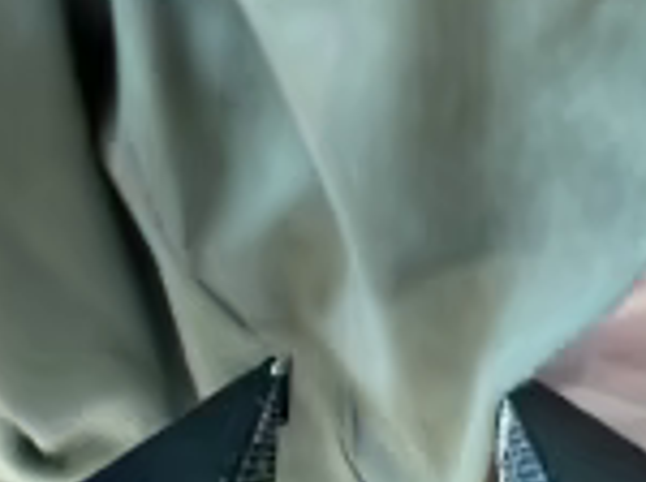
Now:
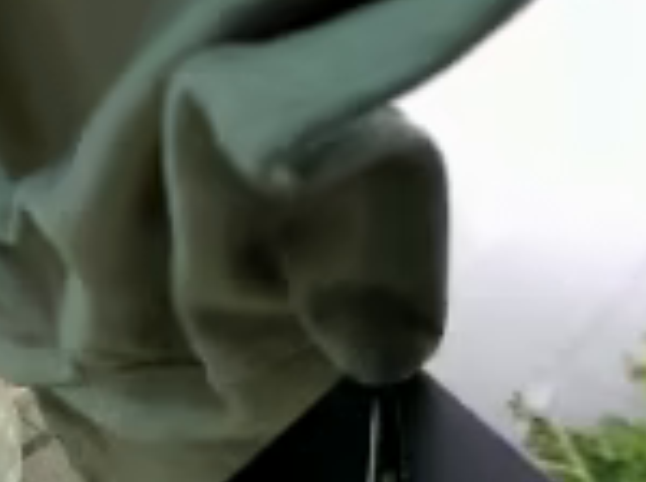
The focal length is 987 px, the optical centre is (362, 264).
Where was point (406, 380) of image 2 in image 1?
on the gripper
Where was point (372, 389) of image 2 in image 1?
on the gripper
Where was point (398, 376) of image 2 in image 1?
on the gripper
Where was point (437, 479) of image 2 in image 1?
on the gripper
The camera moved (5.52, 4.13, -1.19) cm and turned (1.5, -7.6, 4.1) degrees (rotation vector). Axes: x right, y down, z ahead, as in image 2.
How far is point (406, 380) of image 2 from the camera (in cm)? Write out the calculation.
In image 1: it moves with the camera, so can't triangulate
Depth: about 15.1 cm
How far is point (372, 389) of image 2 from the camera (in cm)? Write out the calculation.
In image 1: it moves with the camera, so can't triangulate
Depth: about 14.8 cm
